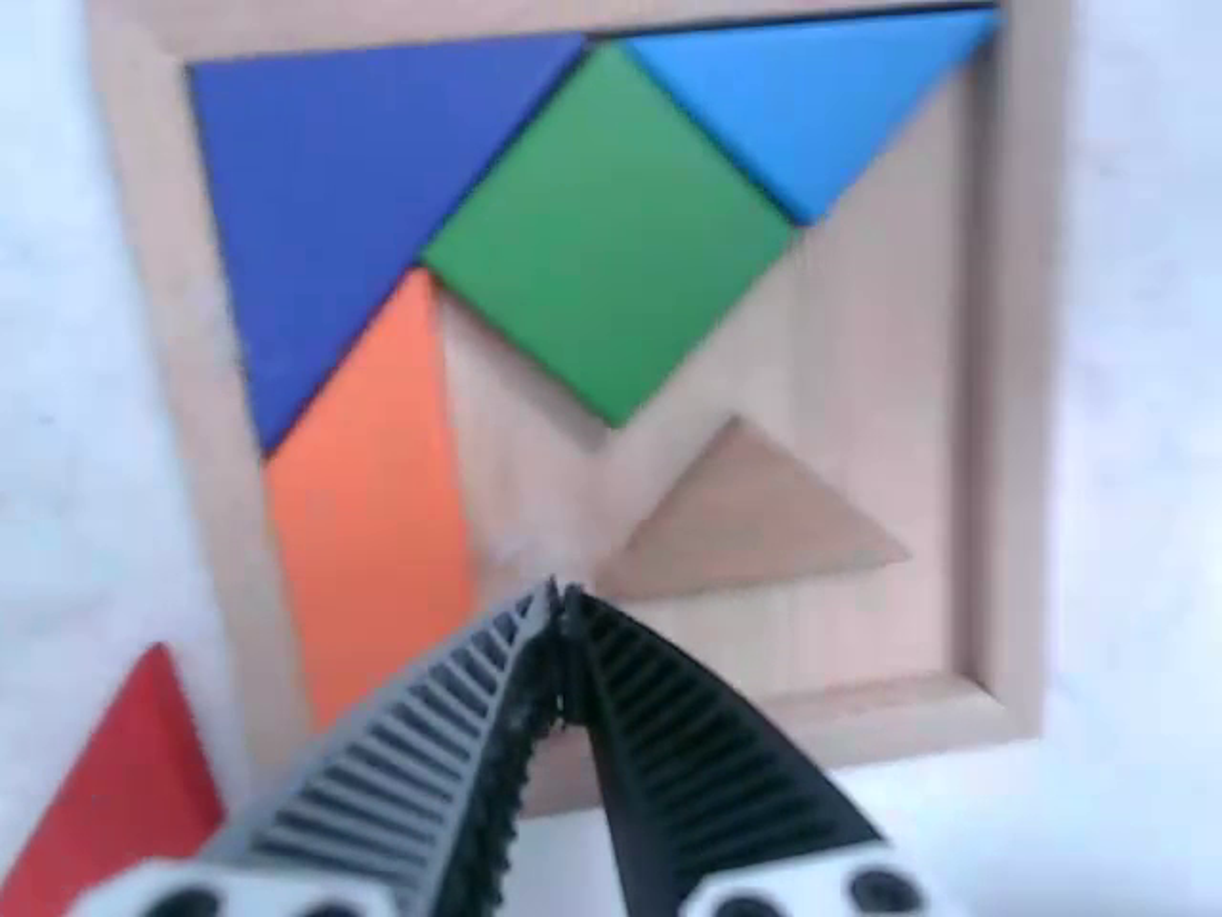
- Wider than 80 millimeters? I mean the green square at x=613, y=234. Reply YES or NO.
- NO
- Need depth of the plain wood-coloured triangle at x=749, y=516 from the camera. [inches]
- It's roughly 5.4 inches from the lens.
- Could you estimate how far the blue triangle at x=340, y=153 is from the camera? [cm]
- It's about 11.8 centimeters away.
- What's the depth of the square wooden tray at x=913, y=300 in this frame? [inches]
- It's about 5.2 inches away.
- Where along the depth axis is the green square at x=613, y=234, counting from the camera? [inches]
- 4.7 inches from the camera.
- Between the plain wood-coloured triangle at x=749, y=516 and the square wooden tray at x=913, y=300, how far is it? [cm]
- roughly 4.1 centimeters
